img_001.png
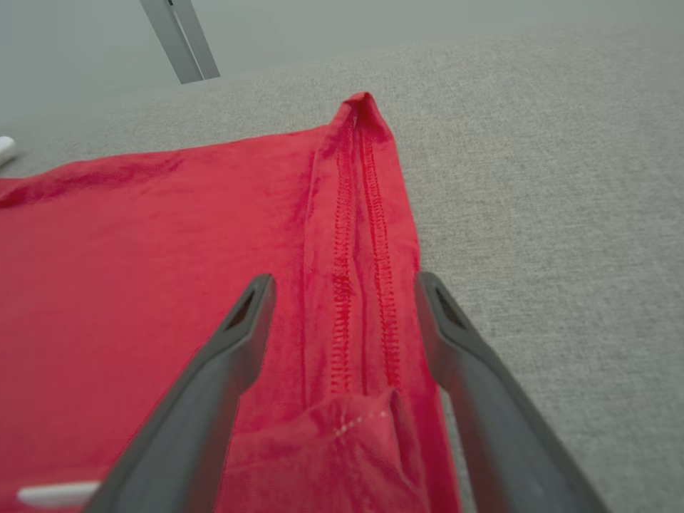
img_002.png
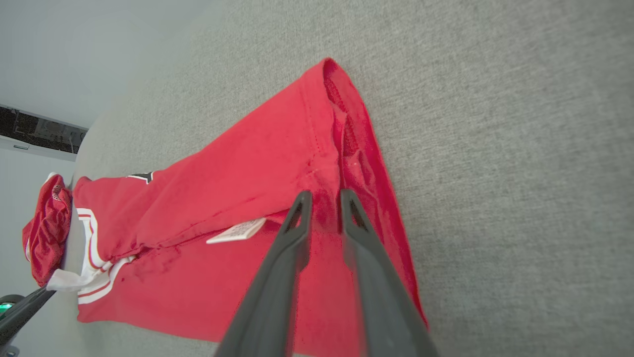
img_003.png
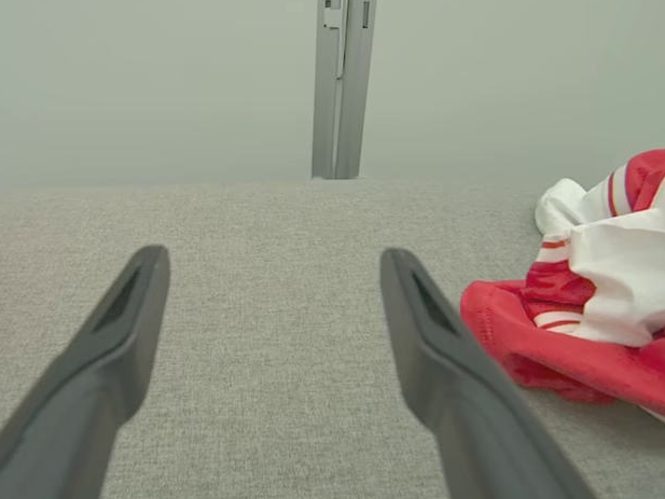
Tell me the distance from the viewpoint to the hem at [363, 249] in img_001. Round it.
14 cm.
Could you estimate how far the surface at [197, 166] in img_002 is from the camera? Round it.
17 cm.
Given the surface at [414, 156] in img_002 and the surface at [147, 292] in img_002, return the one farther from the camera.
The surface at [147, 292] in img_002.
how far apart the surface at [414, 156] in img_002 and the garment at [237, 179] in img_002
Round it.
10 cm.
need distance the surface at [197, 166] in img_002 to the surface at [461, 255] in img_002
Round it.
17 cm.
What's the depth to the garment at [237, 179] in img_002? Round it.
15 cm.
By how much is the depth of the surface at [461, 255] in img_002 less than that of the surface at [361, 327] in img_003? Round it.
21 cm.
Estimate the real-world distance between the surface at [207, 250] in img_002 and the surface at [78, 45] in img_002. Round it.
90 cm.
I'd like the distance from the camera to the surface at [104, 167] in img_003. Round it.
78 cm.
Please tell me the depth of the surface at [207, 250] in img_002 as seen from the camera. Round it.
17 cm.
